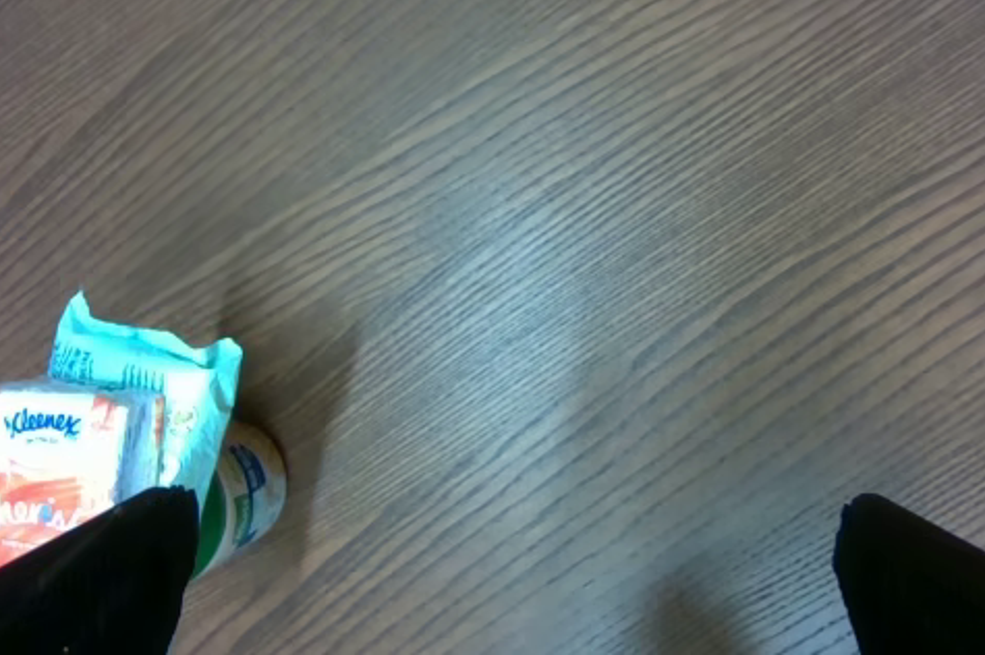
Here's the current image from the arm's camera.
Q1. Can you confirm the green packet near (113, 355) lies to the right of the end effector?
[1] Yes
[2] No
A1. [2] No

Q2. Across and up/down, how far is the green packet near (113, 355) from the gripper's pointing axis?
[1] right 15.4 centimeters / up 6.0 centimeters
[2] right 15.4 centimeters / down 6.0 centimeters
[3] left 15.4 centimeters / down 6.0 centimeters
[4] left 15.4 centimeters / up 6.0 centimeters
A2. [3] left 15.4 centimeters / down 6.0 centimeters

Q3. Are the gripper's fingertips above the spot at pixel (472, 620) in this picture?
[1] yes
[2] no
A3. [1] yes

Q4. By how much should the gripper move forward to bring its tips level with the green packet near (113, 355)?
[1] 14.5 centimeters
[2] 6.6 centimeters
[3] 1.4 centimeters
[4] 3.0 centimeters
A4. [1] 14.5 centimeters

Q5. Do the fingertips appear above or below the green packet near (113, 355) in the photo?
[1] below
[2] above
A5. [1] below

